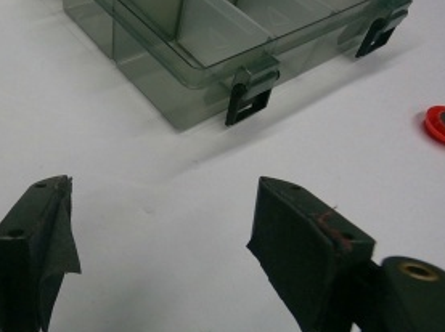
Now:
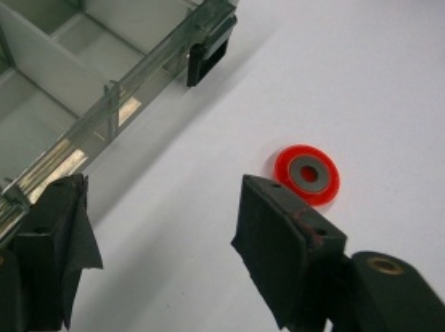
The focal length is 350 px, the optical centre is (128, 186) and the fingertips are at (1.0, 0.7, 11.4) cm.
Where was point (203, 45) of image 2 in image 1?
[385, 20]
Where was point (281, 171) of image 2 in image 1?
[432, 118]
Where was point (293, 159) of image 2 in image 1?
[441, 112]
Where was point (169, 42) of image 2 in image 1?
[359, 9]
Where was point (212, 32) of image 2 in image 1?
[393, 13]
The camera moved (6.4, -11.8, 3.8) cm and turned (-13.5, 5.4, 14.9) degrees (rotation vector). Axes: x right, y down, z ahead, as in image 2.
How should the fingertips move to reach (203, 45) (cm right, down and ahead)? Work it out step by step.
Same point in image 1: (385, 20)
Lens distortion: small
Without the rotation = (385, 20) rotated by (13.5, -5.4, -14.9) degrees = (311, -148)
Shift in y = -148 − 45 = -193 px
Pixels from centre = -148 − 186 = -334 px
Depth = (focal length × move down − pixels from centre × move ahead) ÷ shift = (350 × (-11.8) − (-334) × 3.8) ÷ (-193) = (-4130 − (-1269.2)) ÷ (-193) = -2860.8 ÷ (-193) = 14.8 cm
Right of the camera = (x − centre x) × depth ÷ focal length = (203 − 128) × 14.8 ÷ 350 = 3.2 cm
Down from the camera = (y − centre y) × depth ÷ focal length = (45 − 186) × 14.8 ÷ 350 = -6.0 cm
Offset = (right, down, depth) − fingertips = (3.2, -6.0, 14.8) − (1.0, 0.7, 11.4) = (2.2, -6.7, 3.4) cm
Between the fingers? no
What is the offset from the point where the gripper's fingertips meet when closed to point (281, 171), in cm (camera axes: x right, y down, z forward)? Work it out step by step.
Same point in image 1: (432, 118)
Lens distortion: small
Without the rotation = (432, 118) rotated by (13.5, -5.4, -14.9) degrees = (367, -41)
Shift in y = -41 − 171 = -212 px
Pixels from centre = -41 − 186 = -227 px
Depth = (focal length × move down − pixels from centre × move ahead) ÷ shift = (350 × (-11.8) − (-227) × 3.8) ÷ (-212) = (-4130 − (-862.6)) ÷ (-212) = -3267.4 ÷ (-212) = 15.4 cm
Right of the camera = (x − centre x) × depth ÷ focal length = (281 − 128) × 15.4 ÷ 350 = 6.7 cm
Down from the camera = (y − centre y) × depth ÷ focal length = (171 − 186) × 15.4 ÷ 350 = -0.7 cm
Offset = (right, down, depth) − fingertips = (6.7, -0.7, 15.4) − (1.0, 0.7, 11.4) = (5.7, -1.4, 4.0) cm
Between the fingers? no
